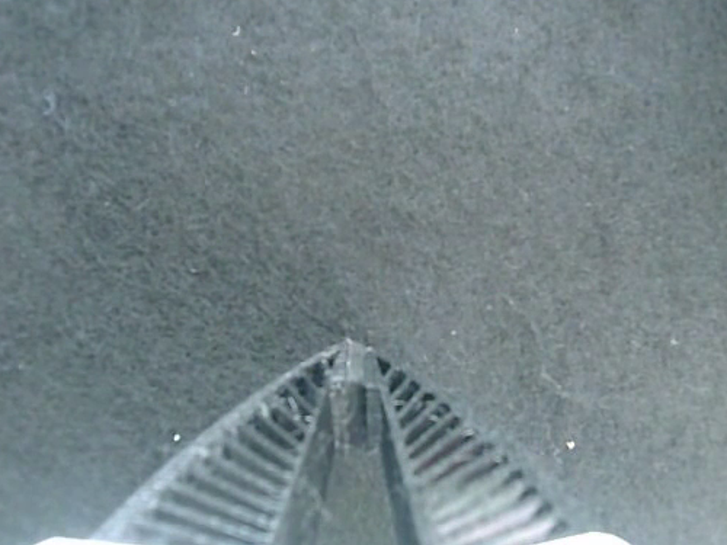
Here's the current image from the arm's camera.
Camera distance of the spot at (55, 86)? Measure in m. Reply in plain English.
That's 0.145 m.
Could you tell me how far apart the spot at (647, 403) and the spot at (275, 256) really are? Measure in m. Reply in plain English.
roughly 0.083 m
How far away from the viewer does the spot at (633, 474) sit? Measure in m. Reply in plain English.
0.134 m.
